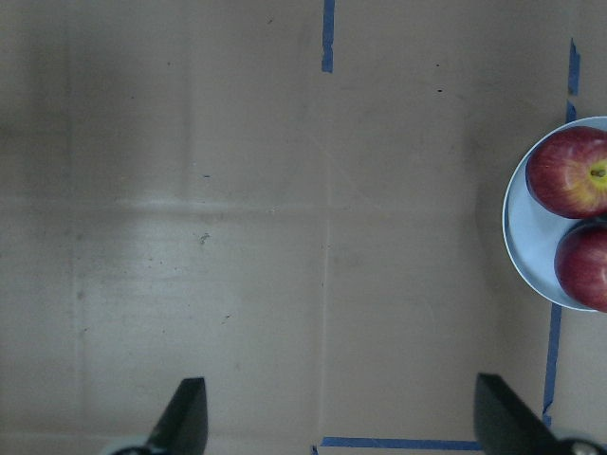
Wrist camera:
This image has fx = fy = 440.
What's the range from the camera to the spot at pixel (x=330, y=275)? Tell me briefly.
The spot at pixel (x=330, y=275) sits 0.438 m from the camera.
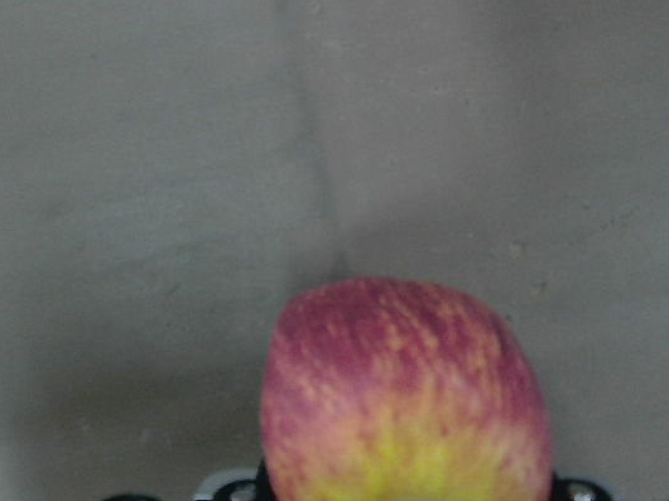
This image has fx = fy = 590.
What's the range from the camera to the spot at pixel (x=539, y=335)? Tell me briefly.
The spot at pixel (x=539, y=335) sits 0.173 m from the camera.
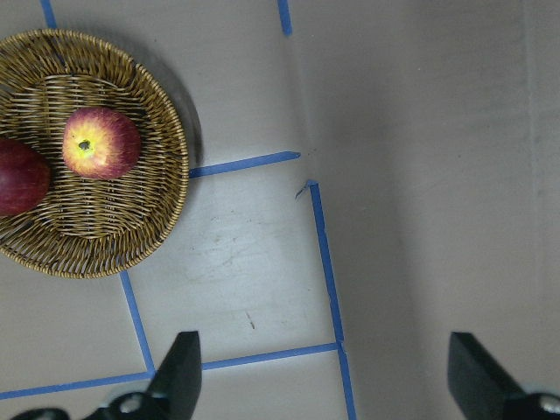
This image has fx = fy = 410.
What's the range from the camera to the spot at pixel (x=461, y=260)? Tell me briefly.
The spot at pixel (x=461, y=260) sits 0.468 m from the camera.
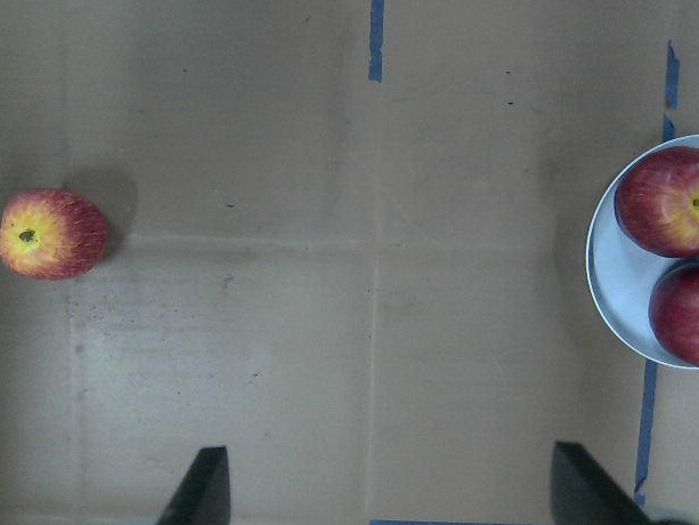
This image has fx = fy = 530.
What's the range from the camera to the spot at pixel (x=302, y=23)? Tell me briefly.
The spot at pixel (x=302, y=23) sits 0.418 m from the camera.
